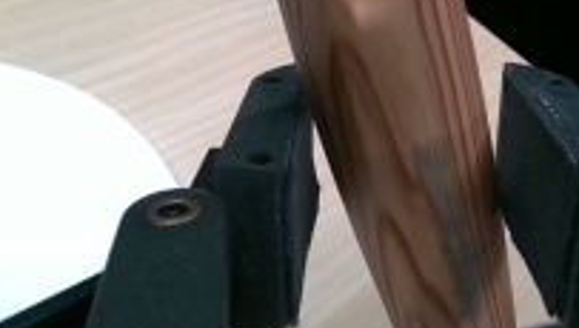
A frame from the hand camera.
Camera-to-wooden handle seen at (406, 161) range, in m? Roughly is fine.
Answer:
0.09 metres.
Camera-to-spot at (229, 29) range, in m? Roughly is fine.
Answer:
0.38 metres.
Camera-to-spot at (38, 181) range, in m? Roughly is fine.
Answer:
0.27 metres.
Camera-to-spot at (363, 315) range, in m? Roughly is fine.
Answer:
0.28 metres.
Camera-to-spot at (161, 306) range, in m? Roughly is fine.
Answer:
0.06 metres.
